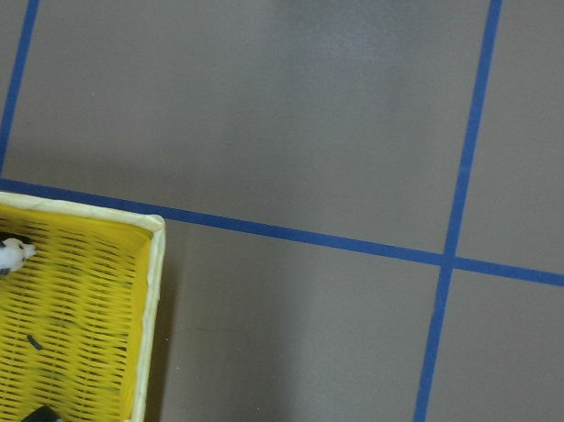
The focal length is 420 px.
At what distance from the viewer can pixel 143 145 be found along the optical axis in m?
0.366

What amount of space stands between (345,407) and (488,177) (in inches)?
8.92

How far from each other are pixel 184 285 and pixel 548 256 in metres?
0.306

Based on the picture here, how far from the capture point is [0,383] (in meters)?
0.362

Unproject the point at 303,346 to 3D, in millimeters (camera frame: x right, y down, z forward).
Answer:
(18, 114, 357)

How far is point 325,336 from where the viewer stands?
0.357m

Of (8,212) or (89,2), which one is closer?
(8,212)

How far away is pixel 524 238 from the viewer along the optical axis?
350mm

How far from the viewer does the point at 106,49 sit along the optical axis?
1.213 feet

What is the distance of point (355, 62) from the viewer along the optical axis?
359mm

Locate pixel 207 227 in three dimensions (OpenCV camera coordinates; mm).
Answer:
(-64, 14, 362)

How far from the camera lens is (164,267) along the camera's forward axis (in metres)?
0.363

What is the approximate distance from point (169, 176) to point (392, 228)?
7.68 inches

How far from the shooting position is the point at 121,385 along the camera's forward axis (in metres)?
0.347

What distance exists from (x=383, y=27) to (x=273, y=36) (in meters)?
0.094

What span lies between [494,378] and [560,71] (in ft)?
0.863

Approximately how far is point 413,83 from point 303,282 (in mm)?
193

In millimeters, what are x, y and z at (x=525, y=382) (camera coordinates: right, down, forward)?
(202, 142, 348)

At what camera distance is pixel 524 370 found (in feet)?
1.144
